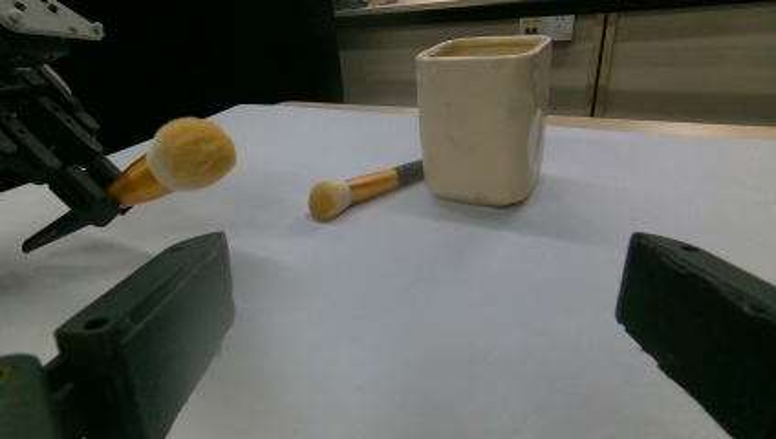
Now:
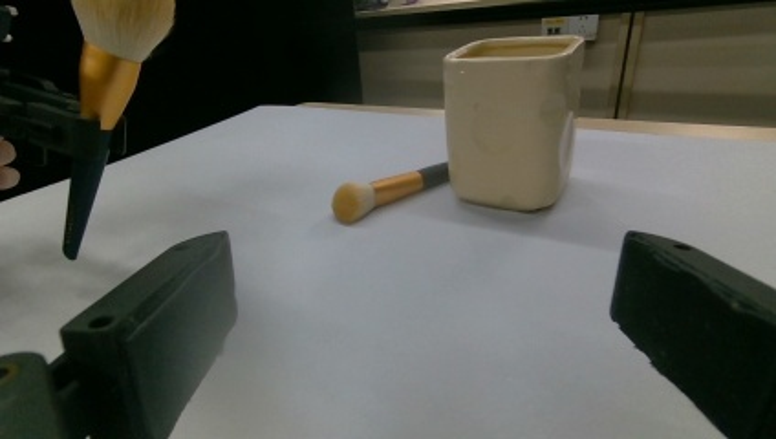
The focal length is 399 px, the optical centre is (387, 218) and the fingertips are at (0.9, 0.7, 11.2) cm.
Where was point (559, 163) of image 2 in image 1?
[528, 160]
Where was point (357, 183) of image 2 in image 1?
[333, 181]
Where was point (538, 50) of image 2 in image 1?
[507, 49]
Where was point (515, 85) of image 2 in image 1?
[483, 83]
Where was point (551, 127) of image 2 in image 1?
[520, 124]
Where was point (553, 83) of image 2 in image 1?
[521, 81]
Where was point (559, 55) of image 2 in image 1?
[525, 55]
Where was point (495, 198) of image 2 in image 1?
[468, 194]
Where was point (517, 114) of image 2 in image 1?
[486, 112]
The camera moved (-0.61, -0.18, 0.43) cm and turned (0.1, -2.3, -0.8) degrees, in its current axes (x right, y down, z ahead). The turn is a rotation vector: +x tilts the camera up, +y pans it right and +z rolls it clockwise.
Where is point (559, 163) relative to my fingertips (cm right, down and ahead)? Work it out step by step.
Same point in image 1: (528, 160)
Lens distortion: small
Corrected for the turn = (528, 160) rotated by (-0.1, 2.3, 0.8) degrees = (547, 162)
Parallax in x = 547 - 559 = -12 px
Pixels from centre = 547 - 387 = 160 px
Depth = (focal length * move right - pixels from centre * move ahead) / parallax = (399 * (-0.61) - 160 * 0.43) / (-12) = (-243.39 - 68.8) / (-12) = -312.19 / (-12) = 26.0 cm
Right of the camera = (x - centre x) * depth / focal length = (559 - 387) * 26.0 / 399 = 11.2 cm
Down from the camera = (y - centre y) * depth / focal length = (163 - 218) * 26.0 / 399 = -3.6 cm
From the fingertips = (right, down, depth) - fingertips = (11.2, -3.6, 26.0) - (0.9, 0.7, 11.2) = (10.3, -4.3, 14.8) cm
If I closed now, would that point be between the fingertips? no
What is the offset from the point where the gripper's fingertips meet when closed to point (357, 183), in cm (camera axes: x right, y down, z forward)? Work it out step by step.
Same point in image 1: (333, 181)
Lens distortion: small
Corrected for the turn = (333, 181) rotated by (-0.1, 2.3, 0.8) degrees = (350, 181)
Parallax in x = 350 - 357 = -7 px, too small to triangulate
Depth by eye ≈ 30.7 cm
Right of the camera = (x - centre x) * depth / focal length = (357 - 387) * 30.7 / 399 = -2.3 cm
Down from the camera = (y - centre y) * depth / focal length = (183 - 218) * 30.7 / 399 = -2.7 cm
From the fingertips = (right, down, depth) - fingertips = (-2.3, -2.7, 30.7) - (0.9, 0.7, 11.2) = (-3.2, -3.4, 19.5) cm
If I closed now, would that point be between the fingertips? no
